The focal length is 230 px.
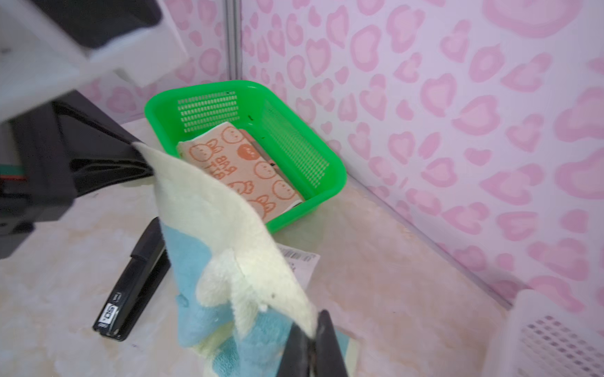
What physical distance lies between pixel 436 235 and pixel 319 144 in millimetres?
317

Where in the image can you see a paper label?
(299, 257)

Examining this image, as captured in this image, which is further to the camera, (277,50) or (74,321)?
(277,50)

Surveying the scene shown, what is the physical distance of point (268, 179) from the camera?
46.0 centimetres

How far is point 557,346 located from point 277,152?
1.899 feet

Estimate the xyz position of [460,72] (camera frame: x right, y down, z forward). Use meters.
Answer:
(0.249, -0.170, 0.356)

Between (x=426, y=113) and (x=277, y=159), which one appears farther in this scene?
(x=277, y=159)

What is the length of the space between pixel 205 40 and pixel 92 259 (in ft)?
1.838

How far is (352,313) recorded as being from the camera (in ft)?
1.210

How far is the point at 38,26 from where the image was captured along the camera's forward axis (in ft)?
0.237

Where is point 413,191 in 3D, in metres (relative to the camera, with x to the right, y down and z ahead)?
(0.243, 0.006, 0.494)

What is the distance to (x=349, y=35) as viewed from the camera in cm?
45.6

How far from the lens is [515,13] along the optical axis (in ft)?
0.963

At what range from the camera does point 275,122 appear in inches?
22.04

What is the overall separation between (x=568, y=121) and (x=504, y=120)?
2.61 inches

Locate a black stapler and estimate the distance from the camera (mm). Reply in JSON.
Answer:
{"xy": [134, 283], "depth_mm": 309}

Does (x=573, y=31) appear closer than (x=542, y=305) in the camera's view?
Yes

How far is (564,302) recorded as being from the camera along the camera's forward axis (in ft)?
1.234

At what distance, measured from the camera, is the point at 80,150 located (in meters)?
0.118
